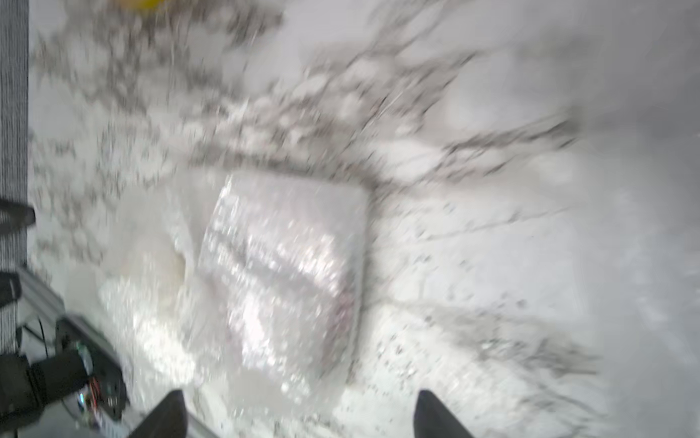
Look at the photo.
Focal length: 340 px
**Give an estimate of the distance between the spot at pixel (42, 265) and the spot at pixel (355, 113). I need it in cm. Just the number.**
62.0

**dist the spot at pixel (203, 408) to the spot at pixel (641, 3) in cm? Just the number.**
44.7

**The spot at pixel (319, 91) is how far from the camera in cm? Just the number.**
27.1

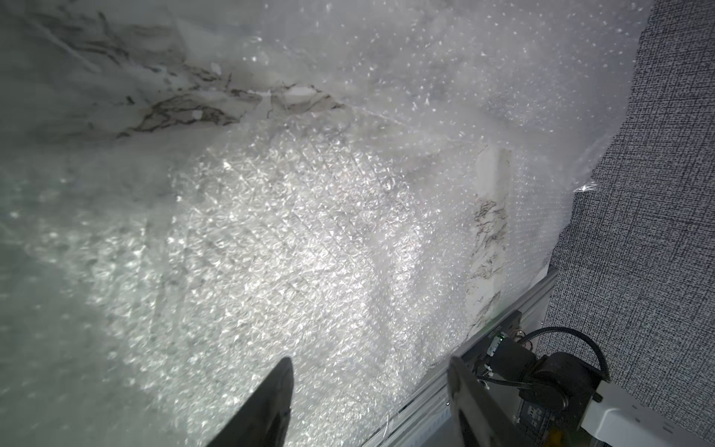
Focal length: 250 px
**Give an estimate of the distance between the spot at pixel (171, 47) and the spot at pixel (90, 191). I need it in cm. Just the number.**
7.1

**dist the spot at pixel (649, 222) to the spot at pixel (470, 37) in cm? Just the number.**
55.1

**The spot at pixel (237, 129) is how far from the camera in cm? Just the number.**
13.8

